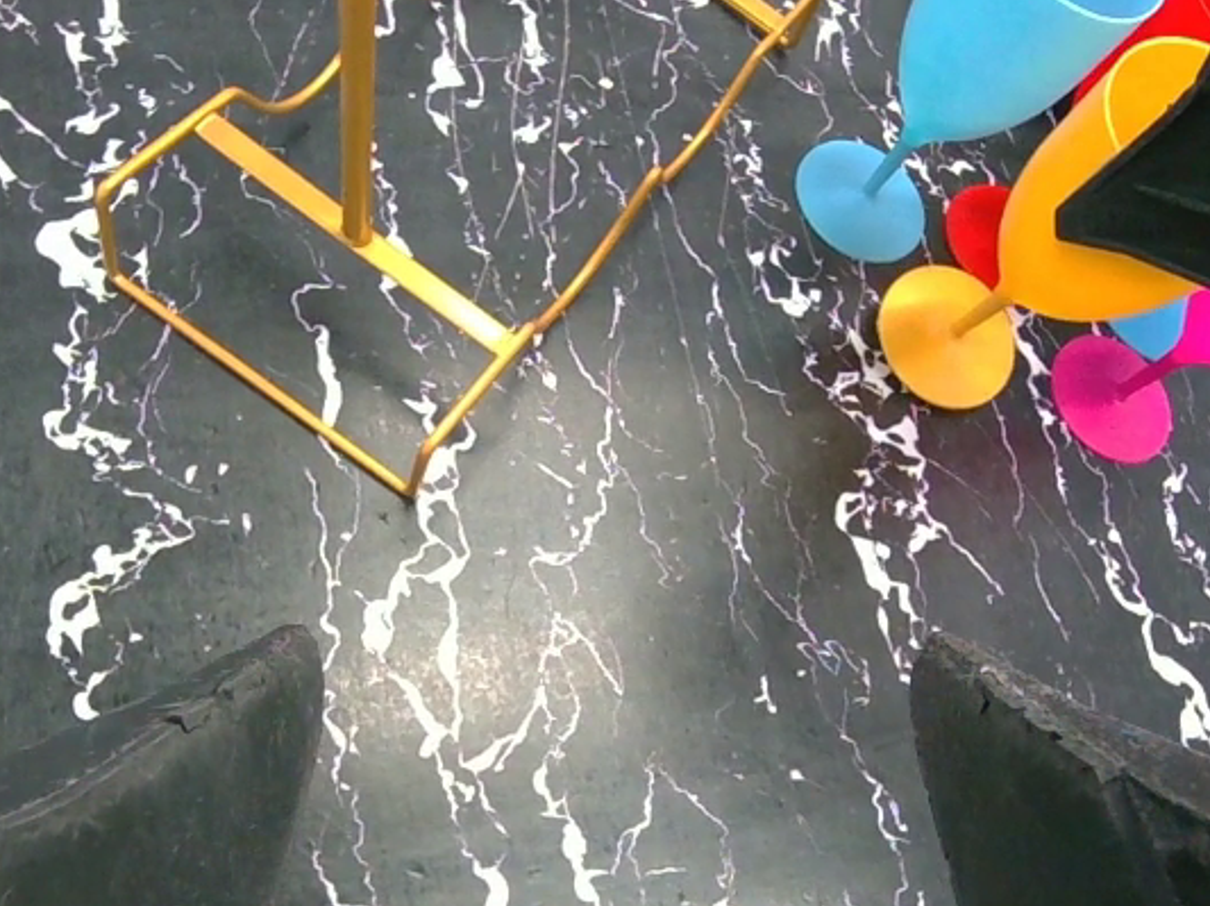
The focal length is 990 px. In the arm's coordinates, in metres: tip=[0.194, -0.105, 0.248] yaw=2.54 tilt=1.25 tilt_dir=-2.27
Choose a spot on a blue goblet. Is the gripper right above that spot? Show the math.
Blue goblet: pixel (1004, 39)
Spot straight below the gripper: (436, 796)
Offset right in the image ≈ 0.178 m
Offset up in the image ≈ 0.271 m
Image right, in the arm's axes = (cos(yaw), sin(yaw)) = (cos(2.54), sin(2.54)) = (-0.824, 0.566)
Image up, in the arm's axes = (-sin(yaw), cos(yaw)) = (-0.566, -0.824)
Move = offset right * image right + offset up * image up = 0.178 * (-0.824, 0.566) + 0.271 * (-0.566, -0.824) = (-0.300, -0.123) m
Goal = tip + move = (0.194, -0.105) + (-0.300, -0.123) = (-0.106, -0.228) m
Distance to move = sqrt((-0.300)^2 + (-0.123)^2) = 0.324 m
Lined up (within 0.02 m)? 0.324 >= 0.02, so no
